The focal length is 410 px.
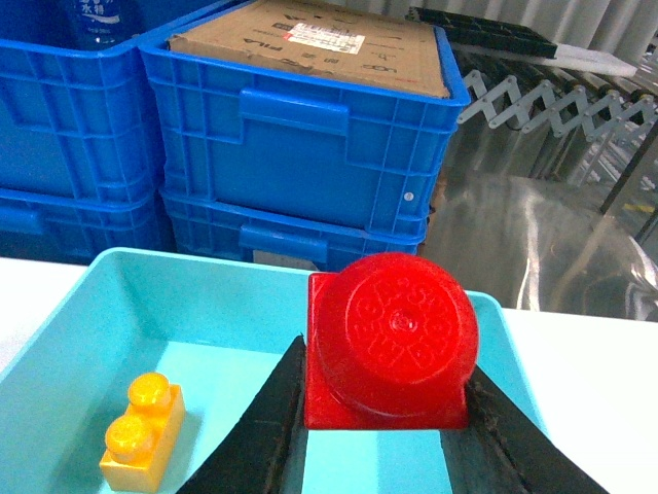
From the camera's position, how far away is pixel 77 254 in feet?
1.600

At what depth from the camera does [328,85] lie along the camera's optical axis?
37.5 centimetres

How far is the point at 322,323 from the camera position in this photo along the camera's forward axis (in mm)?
78

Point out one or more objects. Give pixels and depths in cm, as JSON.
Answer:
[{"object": "box", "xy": [72, 329], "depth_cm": 28.1}]

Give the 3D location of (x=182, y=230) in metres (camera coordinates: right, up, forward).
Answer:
(-0.186, 0.033, 0.508)

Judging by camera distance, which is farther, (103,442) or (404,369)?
(103,442)

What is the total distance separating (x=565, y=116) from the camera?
130.0 centimetres

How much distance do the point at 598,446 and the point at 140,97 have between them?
0.536 metres

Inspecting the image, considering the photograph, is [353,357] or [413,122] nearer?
[353,357]

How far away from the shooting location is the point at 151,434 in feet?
0.852

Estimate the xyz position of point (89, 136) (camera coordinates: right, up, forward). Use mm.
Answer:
(-235, 117, 397)

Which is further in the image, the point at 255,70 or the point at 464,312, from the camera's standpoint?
the point at 255,70

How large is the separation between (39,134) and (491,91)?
1.168 meters

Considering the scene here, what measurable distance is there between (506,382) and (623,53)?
2061 mm

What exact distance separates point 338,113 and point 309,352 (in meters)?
0.334

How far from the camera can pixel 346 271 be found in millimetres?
83

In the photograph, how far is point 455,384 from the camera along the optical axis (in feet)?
0.240

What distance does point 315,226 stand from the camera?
1.538 ft
